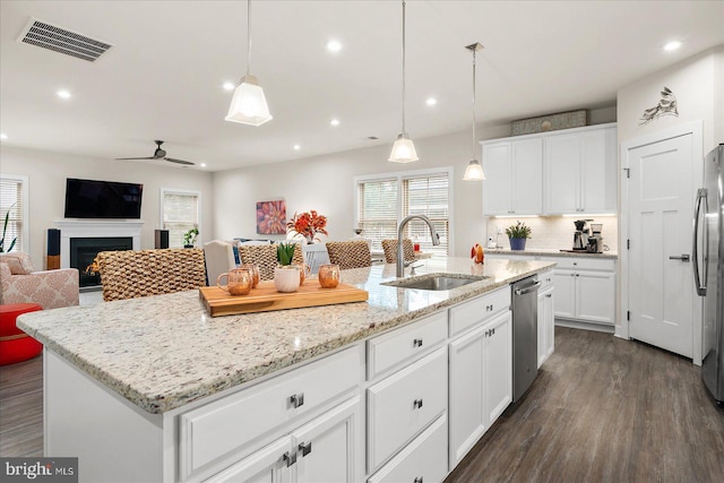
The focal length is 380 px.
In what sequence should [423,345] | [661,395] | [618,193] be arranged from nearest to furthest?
1. [423,345]
2. [661,395]
3. [618,193]

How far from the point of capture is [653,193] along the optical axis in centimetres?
380

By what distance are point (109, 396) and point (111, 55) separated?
3.54 m

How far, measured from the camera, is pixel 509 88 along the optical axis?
4.14 meters

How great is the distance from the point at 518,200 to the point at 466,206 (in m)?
0.89

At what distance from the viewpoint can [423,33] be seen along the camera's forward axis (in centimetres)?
299

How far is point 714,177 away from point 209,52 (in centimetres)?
398

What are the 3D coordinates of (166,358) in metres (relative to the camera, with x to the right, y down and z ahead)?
(-0.45, 0.27, 0.89)

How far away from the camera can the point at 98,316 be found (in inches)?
52.6

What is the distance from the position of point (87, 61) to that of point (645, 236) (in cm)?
560

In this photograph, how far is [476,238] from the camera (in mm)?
5828

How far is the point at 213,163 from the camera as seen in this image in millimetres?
8617

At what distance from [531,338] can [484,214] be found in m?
3.12

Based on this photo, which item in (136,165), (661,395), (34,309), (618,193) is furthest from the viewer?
(136,165)

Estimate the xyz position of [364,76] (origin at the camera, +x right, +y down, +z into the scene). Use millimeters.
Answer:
(28, -1646, 3809)

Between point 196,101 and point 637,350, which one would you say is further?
point 196,101

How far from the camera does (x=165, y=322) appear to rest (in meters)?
1.22

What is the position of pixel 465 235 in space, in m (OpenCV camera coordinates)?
(1.61, -0.09, 5.95)

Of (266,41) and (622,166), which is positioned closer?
(266,41)

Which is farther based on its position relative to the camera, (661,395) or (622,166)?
(622,166)

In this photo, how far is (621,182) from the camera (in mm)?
4164

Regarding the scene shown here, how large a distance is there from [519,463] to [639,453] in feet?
2.20

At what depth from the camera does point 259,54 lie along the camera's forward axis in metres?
3.34
